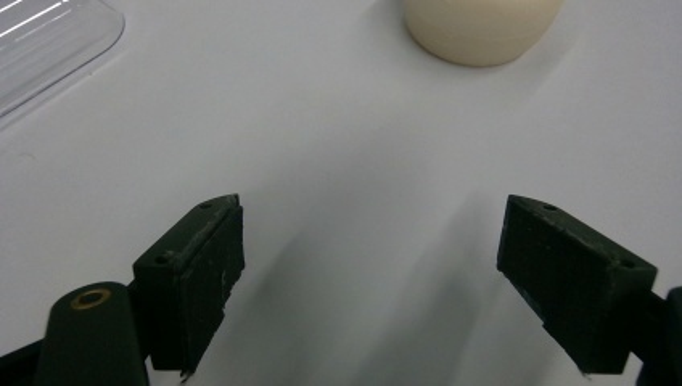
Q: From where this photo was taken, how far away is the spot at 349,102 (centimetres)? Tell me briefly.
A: Measured from the camera, the spot at 349,102 is 15.1cm away.
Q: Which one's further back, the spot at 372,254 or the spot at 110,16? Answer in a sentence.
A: Of the pair the spot at 372,254 and the spot at 110,16, the one farther out is the spot at 110,16.
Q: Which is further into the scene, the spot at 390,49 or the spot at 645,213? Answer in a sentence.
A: Looking at the spot at 390,49 and the spot at 645,213, the one further back is the spot at 390,49.
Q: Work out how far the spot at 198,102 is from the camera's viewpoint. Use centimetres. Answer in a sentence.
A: Along the camera's viewing axis, the spot at 198,102 is 15.3cm out.
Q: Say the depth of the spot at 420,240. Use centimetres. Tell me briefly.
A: The spot at 420,240 lies at roughly 12.5cm from the camera.
